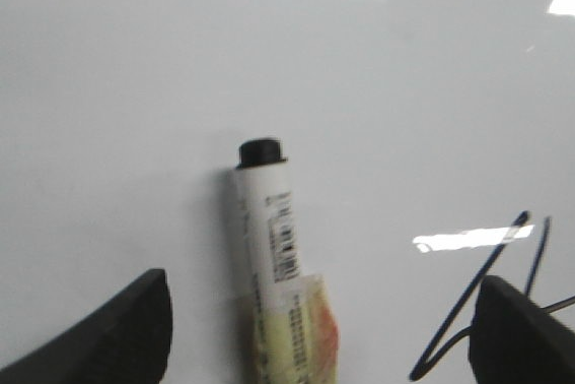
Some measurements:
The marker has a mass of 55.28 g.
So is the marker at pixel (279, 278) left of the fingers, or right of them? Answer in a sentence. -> Aligning the TCP with the marker at pixel (279, 278) requires a shift to the left.
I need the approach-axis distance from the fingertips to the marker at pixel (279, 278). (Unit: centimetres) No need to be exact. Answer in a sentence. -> In the pointing direction, the distance still to close between the jaws and the marker at pixel (279, 278) is 3 cm.
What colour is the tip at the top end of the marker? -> The tip at the top end of the marker is black.
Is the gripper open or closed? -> It is open.
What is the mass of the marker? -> 55.28 g
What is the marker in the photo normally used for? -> It is normally used for writing or drawing.
